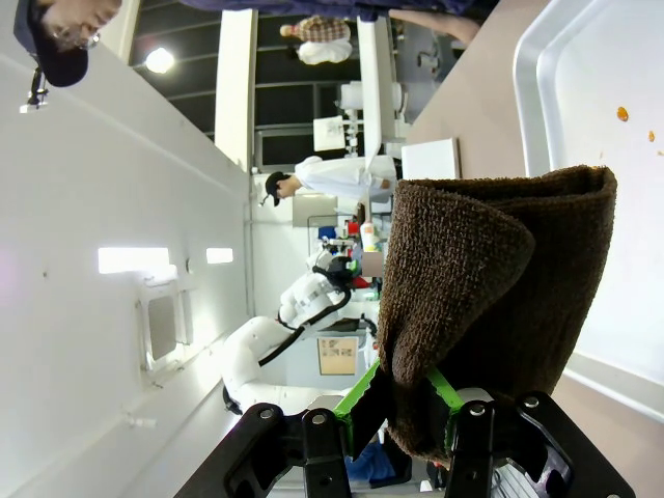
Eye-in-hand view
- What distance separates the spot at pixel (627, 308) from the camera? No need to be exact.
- 24 cm
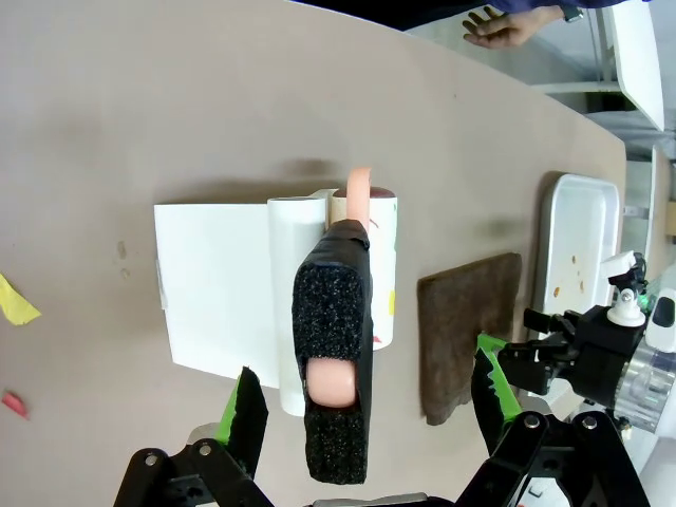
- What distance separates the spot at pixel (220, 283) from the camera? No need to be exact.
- 20 cm
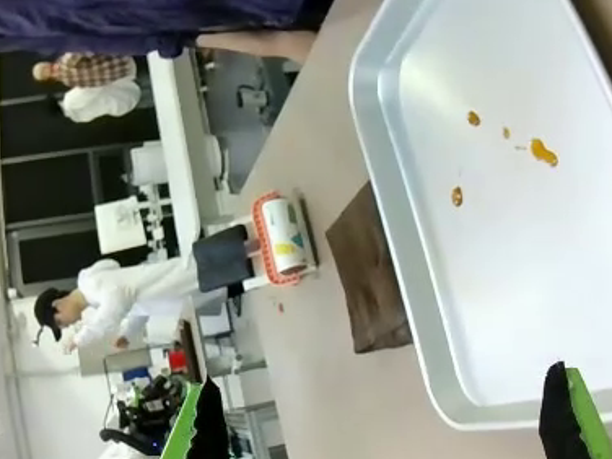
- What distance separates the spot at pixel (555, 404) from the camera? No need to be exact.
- 12 cm
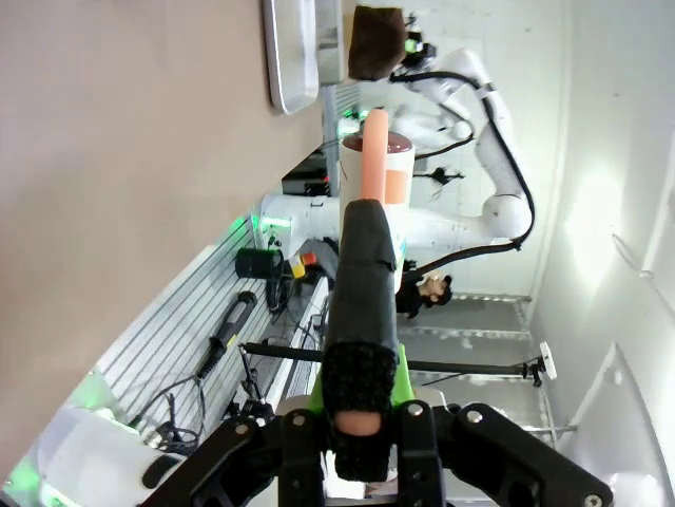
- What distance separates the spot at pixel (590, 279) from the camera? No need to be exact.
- 307 cm
